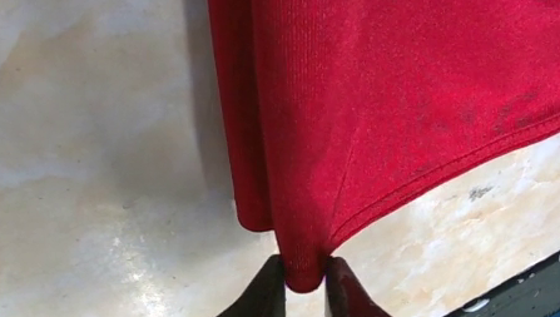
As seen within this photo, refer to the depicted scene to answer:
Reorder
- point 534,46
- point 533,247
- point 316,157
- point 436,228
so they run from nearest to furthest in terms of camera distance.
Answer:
point 316,157 → point 534,46 → point 436,228 → point 533,247

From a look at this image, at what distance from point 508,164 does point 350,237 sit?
78 mm

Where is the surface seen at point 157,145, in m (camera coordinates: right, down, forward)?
(-0.028, -0.003, 0.127)

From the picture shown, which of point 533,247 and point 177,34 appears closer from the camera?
point 177,34

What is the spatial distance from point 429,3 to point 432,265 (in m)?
0.119

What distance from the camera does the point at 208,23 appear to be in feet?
0.383

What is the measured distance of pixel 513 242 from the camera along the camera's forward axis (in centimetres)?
24.3

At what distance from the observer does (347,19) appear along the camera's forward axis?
124 mm

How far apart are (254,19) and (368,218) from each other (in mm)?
78

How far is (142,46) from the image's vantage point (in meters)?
0.113

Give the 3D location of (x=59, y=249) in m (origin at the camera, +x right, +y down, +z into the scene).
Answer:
(-0.053, 0.022, 0.130)

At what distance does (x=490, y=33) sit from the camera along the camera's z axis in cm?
15.4

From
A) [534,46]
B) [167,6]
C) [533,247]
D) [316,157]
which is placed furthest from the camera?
[533,247]

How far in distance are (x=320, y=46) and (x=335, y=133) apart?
2.4 centimetres

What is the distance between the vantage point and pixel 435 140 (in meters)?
0.167

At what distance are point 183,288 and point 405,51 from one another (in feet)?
0.299

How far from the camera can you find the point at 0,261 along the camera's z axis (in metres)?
0.125

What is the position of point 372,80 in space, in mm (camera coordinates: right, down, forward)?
(24, -20, 142)

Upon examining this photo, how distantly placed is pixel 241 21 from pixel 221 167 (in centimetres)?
3.9

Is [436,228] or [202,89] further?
[436,228]

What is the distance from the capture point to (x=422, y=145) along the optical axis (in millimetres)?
165

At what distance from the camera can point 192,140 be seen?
131mm
